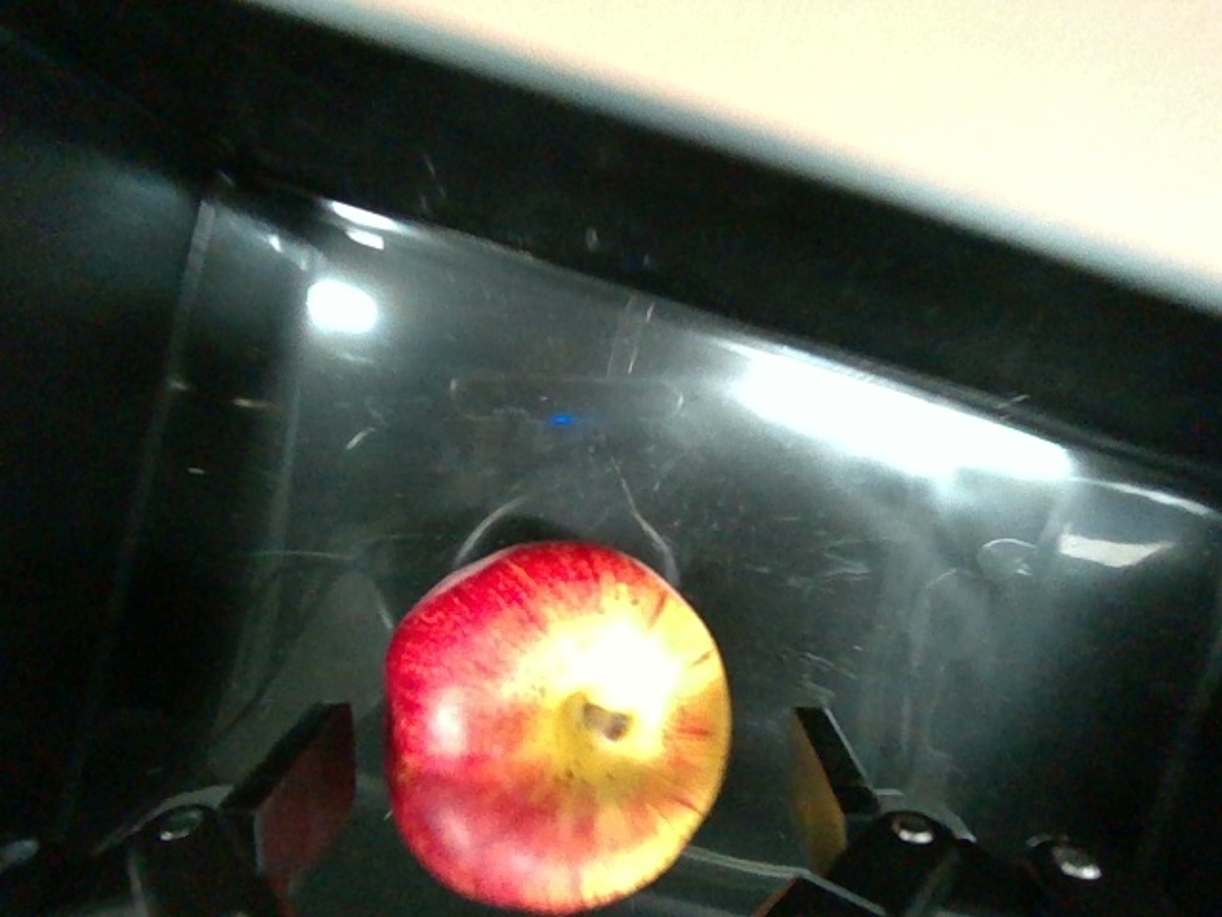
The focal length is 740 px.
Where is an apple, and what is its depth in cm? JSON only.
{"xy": [558, 696], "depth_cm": 13.6}
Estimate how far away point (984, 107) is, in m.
0.177
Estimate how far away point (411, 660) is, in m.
0.141
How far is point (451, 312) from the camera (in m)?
0.191
